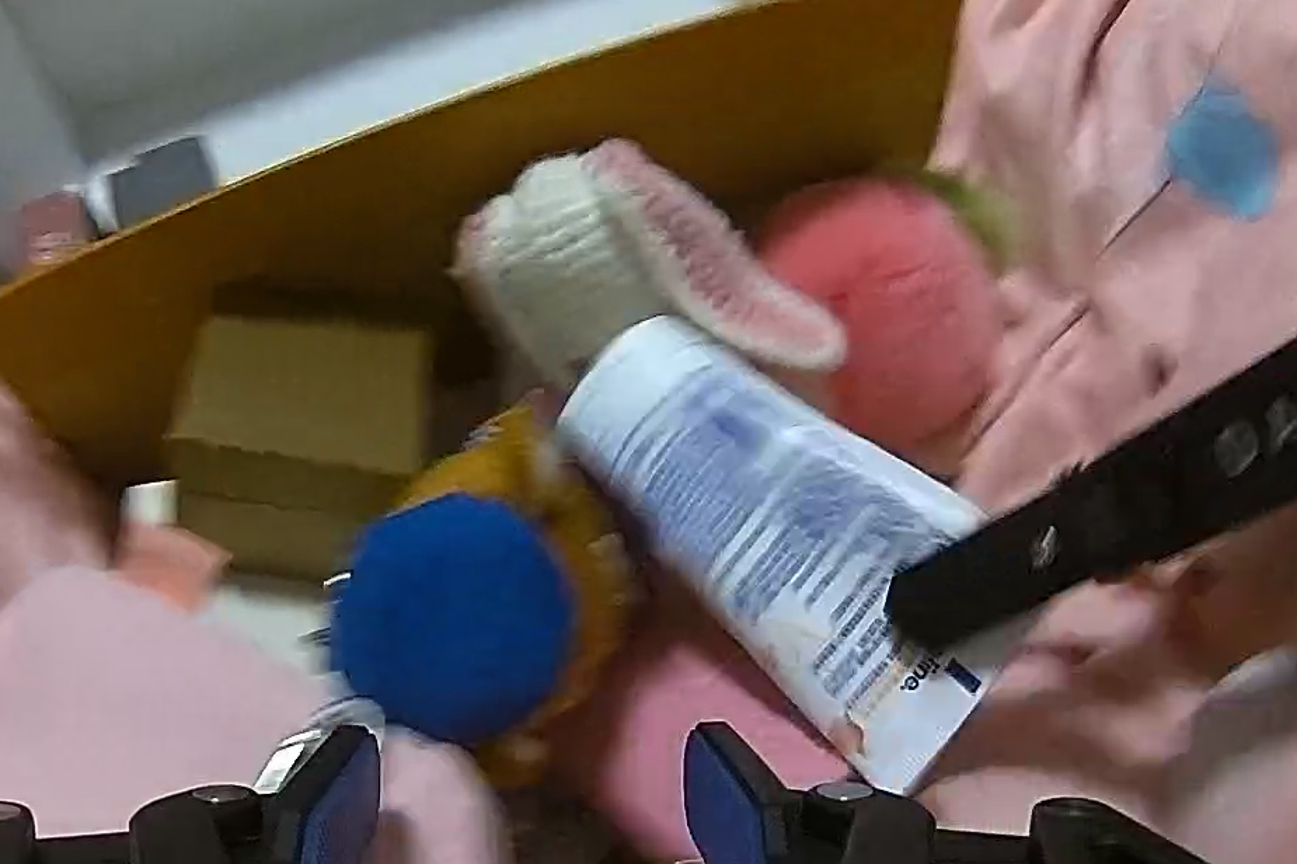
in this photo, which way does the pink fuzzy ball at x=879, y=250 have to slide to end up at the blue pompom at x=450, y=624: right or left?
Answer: Left
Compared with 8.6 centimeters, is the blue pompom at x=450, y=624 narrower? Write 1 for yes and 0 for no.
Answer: 1
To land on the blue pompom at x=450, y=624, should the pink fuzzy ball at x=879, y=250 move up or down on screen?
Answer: Down
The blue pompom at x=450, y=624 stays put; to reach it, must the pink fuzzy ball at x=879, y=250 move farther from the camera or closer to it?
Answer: Closer
